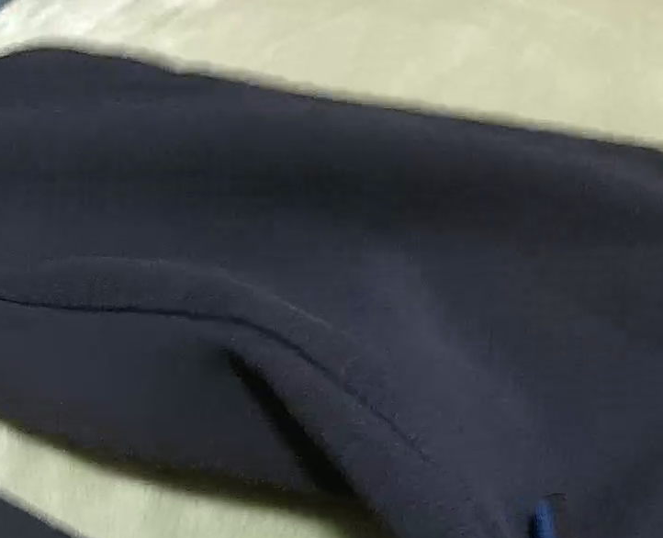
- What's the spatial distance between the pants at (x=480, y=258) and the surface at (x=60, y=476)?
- About 14.9 centimeters
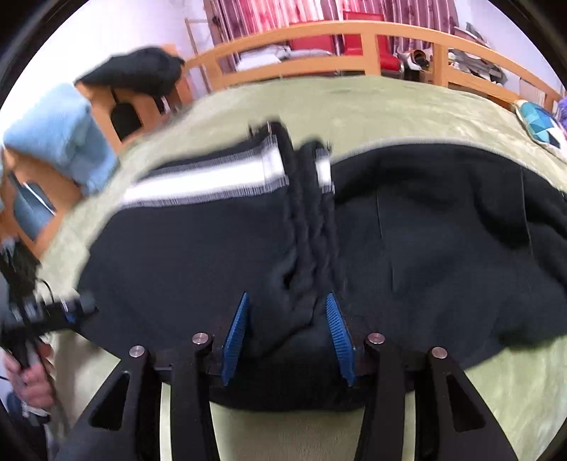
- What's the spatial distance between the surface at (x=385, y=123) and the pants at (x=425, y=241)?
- About 30.9 centimeters
